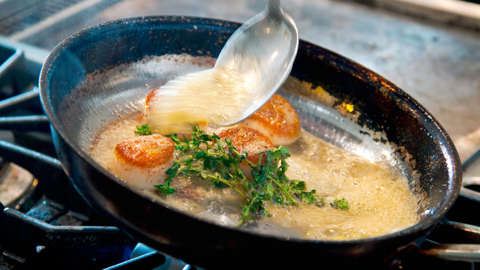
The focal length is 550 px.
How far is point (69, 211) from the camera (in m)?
0.324
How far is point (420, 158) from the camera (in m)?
0.331
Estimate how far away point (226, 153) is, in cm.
31.3
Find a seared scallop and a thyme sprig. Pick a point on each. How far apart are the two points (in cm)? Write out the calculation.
Seared scallop: at (276, 121), depth ≈ 34.8 cm
Thyme sprig: at (231, 175), depth ≈ 30.5 cm
Offset across the image ≈ 4.2 cm
Depth offset = 34.8 - 30.5 = 4.3 cm
Total distance = √(offset across the image² + depth offset²) = √(4.2² + 4.3²) = 6.0 cm
